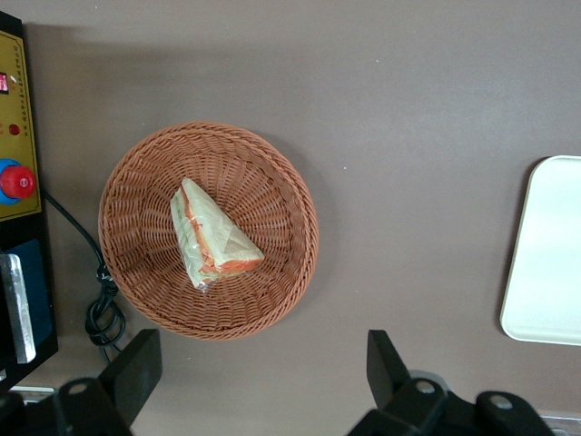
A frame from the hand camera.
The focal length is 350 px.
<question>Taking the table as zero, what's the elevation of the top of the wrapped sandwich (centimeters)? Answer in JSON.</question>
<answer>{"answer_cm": 13.0}</answer>
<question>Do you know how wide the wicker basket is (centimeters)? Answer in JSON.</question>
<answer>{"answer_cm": 29.0}</answer>
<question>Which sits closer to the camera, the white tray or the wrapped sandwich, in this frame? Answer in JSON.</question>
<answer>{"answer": "wrapped sandwich"}</answer>
